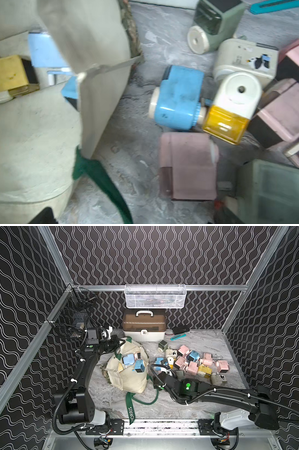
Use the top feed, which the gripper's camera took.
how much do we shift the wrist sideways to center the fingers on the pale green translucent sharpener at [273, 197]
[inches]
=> I'd say 5.8in right.
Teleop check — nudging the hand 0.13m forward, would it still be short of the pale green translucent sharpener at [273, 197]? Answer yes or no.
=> No.
